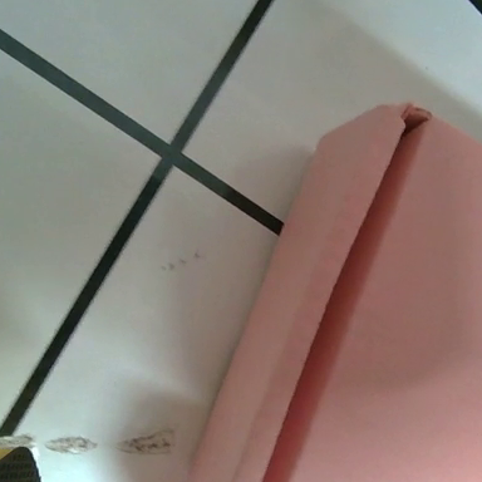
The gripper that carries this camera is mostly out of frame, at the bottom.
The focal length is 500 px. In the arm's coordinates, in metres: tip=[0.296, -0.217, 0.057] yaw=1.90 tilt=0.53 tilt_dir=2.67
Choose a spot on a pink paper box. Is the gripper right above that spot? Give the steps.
Pink paper box: at (447, 320)
Where the gripper would land: (246, 447)
Offset right in the picture ~ 0.047 m
Offset up in the picture ~ 0.026 m
Picture right, in the arm's axes = (cos(yaw), sin(yaw)) = (cos(1.90), sin(1.90)) = (-0.323, 0.946)
Picture up, in the arm's axes = (-sin(yaw), cos(yaw)) = (-0.946, -0.323)
Move = offset right * picture right + offset up * picture up = 0.047 * (-0.323, 0.946) + 0.026 * (-0.946, -0.323) = (-0.040, 0.036) m
Target = tip + move = (0.296, -0.217) + (-0.040, 0.036) = (0.256, -0.181) m
Length of the move = sqrt((-0.040)**2 + 0.036**2) = 0.054 m
Lined up (within 0.02 m)? 0.054 >= 0.02, so no
